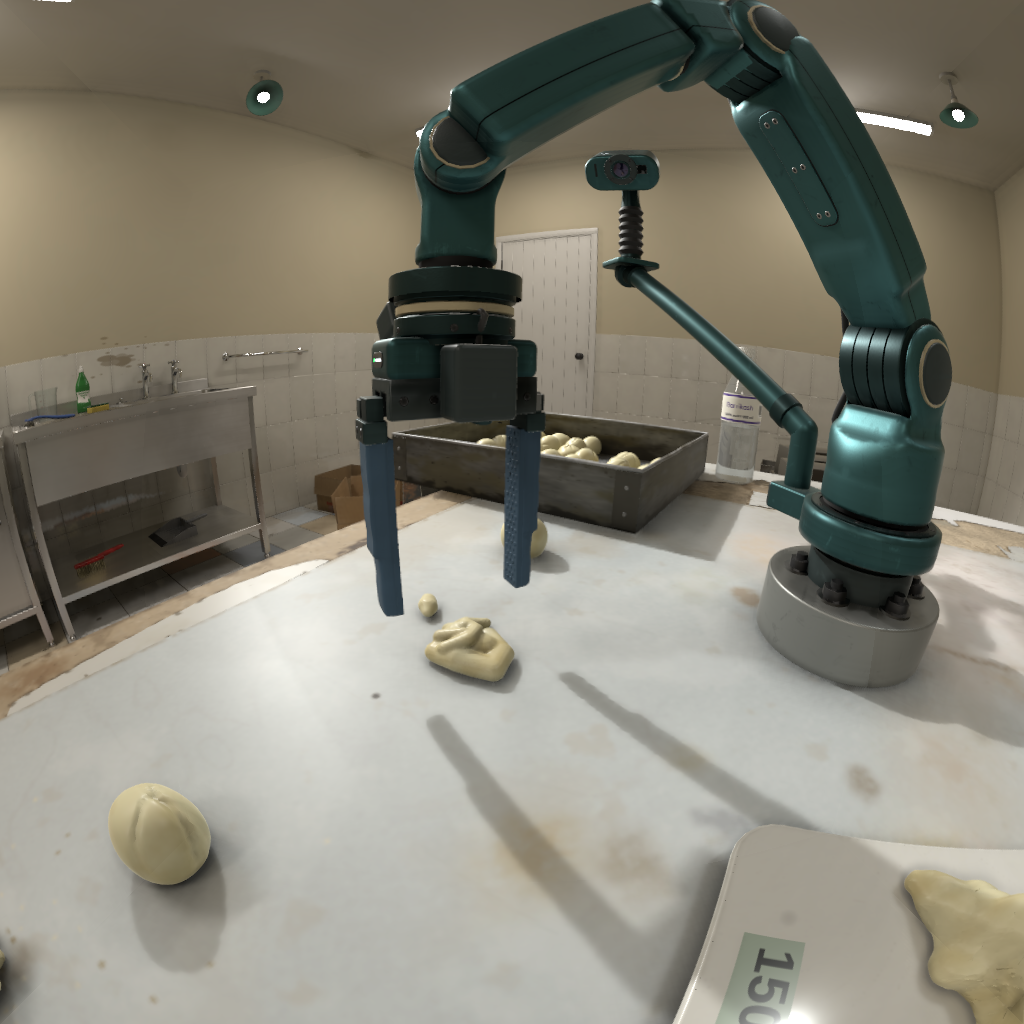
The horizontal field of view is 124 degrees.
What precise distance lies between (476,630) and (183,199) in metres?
2.998

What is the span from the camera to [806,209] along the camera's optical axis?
0.208 m

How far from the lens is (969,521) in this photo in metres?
0.570

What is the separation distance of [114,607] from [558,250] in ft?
12.284

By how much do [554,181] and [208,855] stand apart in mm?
4114

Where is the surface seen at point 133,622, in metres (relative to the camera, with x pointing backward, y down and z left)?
(-0.289, 0.090, 0.307)

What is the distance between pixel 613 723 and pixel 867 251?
30.6 centimetres

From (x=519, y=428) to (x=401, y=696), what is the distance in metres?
0.168

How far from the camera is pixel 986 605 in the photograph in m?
0.309

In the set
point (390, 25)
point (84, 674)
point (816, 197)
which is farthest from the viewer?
point (390, 25)

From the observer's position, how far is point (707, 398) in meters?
3.087

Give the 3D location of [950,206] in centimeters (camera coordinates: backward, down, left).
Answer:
(-170.8, -208.4, -299.1)

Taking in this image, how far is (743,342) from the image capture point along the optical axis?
9.327 feet

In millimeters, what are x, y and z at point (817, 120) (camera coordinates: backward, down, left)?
(-150, -207, -162)

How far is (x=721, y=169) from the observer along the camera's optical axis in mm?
2500

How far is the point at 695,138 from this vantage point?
2.370 meters

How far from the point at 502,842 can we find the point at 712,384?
3.372 m

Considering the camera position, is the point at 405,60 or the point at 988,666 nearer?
the point at 988,666

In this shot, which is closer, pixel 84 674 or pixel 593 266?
pixel 84 674

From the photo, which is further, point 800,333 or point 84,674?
point 800,333

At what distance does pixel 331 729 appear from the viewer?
22.0cm

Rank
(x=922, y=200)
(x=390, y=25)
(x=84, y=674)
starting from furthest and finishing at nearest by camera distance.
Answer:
(x=922, y=200), (x=390, y=25), (x=84, y=674)

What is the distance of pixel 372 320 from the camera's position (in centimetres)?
333.8
